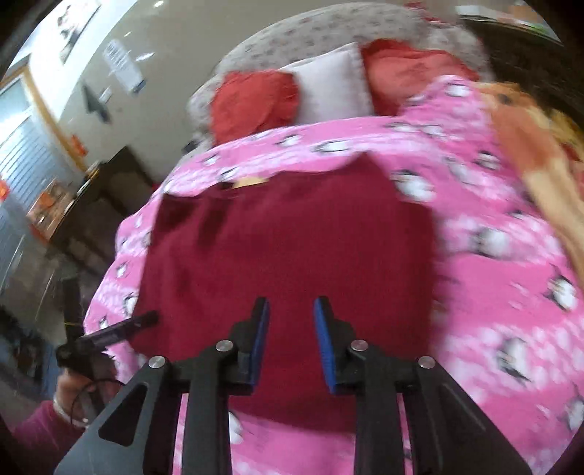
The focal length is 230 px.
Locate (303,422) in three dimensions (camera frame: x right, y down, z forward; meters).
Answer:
(0.009, 0.135, 0.133)

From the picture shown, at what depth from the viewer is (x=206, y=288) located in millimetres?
239

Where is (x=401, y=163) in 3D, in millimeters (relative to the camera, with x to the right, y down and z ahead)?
(123, -93, 222)

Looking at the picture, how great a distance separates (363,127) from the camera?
0.298 meters

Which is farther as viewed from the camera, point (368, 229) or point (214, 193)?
point (214, 193)

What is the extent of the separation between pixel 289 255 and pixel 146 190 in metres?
2.059

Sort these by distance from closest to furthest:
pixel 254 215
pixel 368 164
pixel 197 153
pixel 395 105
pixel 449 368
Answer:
pixel 449 368 → pixel 368 164 → pixel 254 215 → pixel 395 105 → pixel 197 153

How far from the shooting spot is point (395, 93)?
1.737ft

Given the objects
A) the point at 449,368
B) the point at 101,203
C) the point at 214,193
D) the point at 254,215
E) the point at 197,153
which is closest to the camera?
the point at 449,368

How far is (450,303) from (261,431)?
0.672 feet

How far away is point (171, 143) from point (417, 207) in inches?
66.98

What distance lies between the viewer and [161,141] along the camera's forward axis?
4.412 ft

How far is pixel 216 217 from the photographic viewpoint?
0.905ft

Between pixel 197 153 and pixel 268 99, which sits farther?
pixel 197 153

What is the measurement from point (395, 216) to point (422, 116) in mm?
313

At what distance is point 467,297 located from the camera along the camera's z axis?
0.152 meters

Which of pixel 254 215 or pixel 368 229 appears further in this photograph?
pixel 254 215

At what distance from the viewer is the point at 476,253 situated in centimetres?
16.8

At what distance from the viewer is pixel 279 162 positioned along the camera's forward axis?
0.307m

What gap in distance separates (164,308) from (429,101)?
56.2cm

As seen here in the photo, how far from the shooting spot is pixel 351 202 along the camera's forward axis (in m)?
0.193

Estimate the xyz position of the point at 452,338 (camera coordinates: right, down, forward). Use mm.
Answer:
(134, 78, 141)

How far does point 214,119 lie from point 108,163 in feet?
4.196
